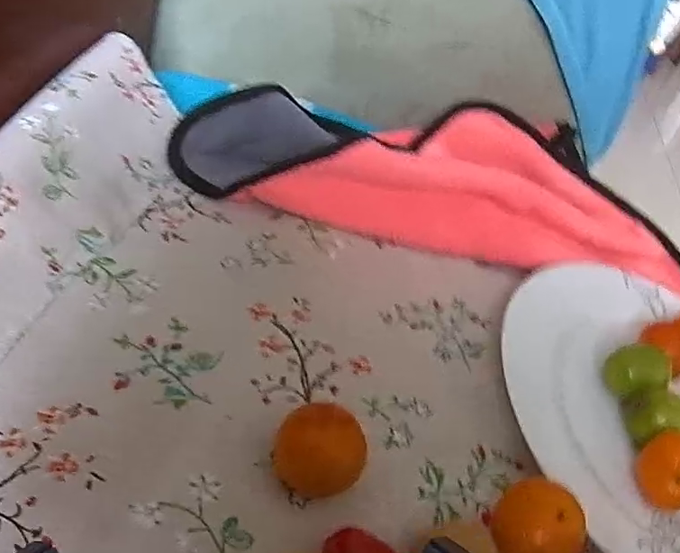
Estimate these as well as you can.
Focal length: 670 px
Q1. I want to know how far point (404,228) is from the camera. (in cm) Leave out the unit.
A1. 33.6

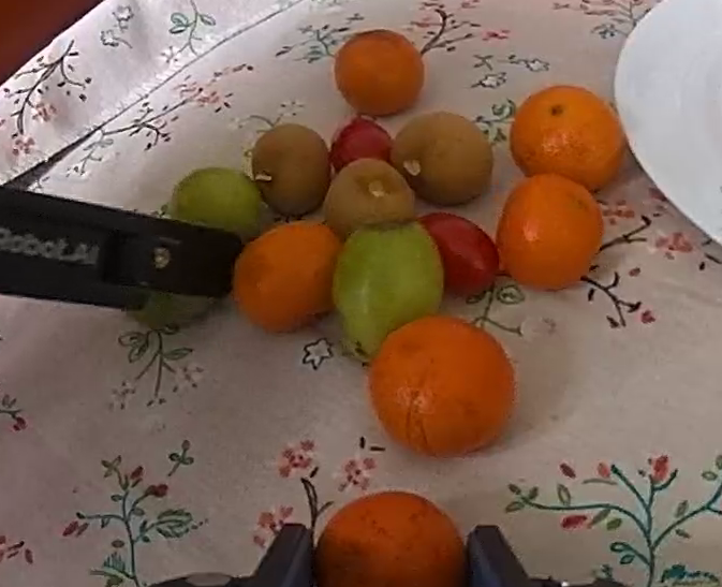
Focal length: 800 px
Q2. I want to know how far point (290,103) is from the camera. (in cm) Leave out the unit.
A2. 30.5

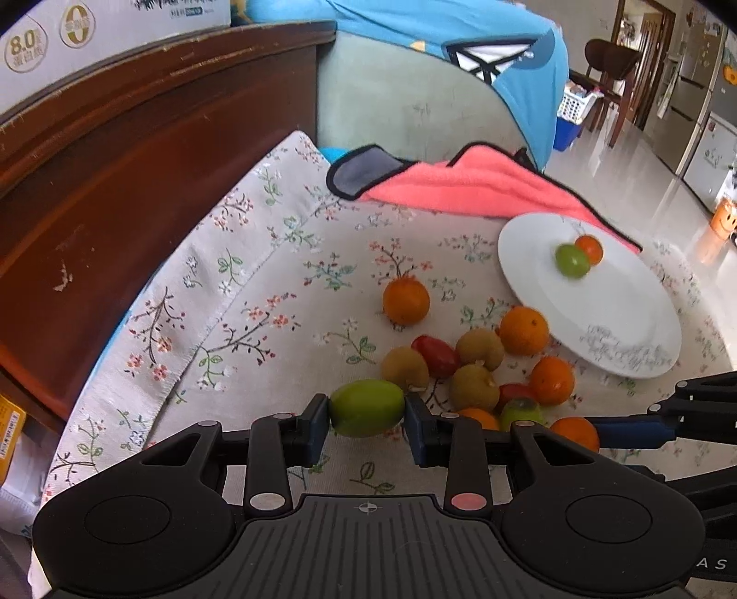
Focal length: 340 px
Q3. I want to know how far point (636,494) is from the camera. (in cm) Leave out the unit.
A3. 4.9

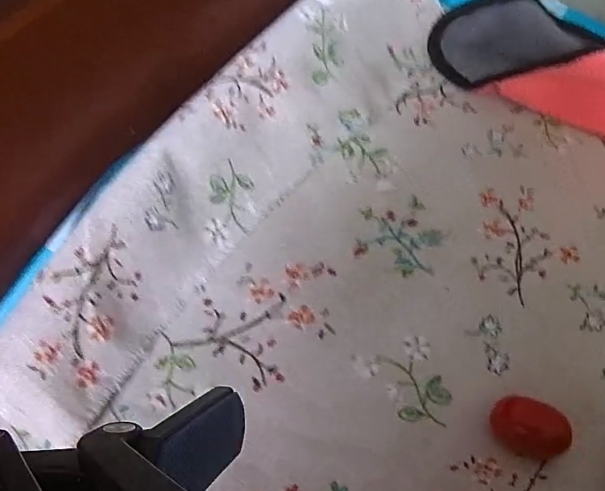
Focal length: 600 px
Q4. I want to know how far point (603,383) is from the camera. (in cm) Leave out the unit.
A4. 21.3

